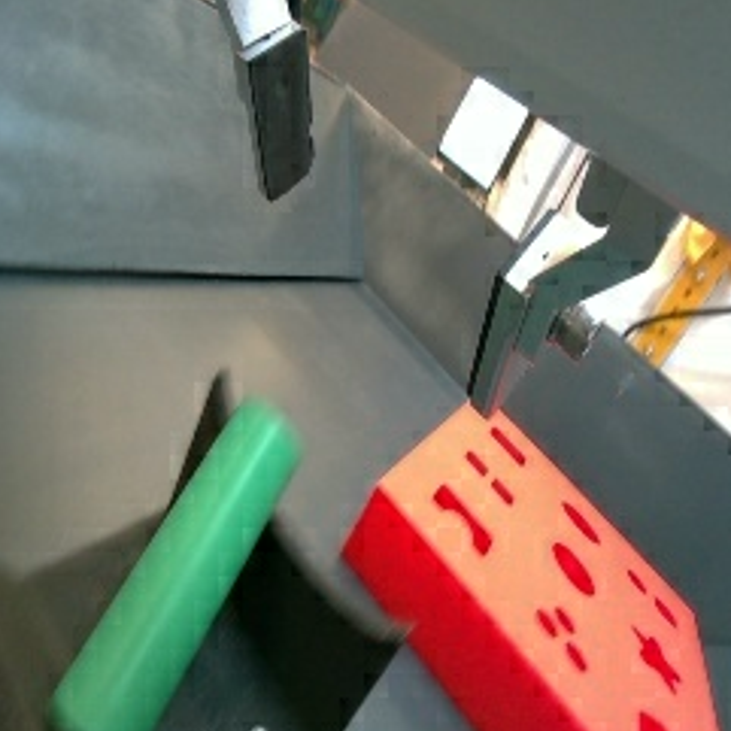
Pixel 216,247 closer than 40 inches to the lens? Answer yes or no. Yes.
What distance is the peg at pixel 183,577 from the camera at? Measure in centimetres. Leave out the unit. 16.2
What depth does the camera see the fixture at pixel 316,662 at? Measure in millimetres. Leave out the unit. 200
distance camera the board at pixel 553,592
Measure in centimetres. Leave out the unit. 30.7
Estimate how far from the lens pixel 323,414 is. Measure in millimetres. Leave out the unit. 392
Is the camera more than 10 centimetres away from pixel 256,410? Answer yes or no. Yes.
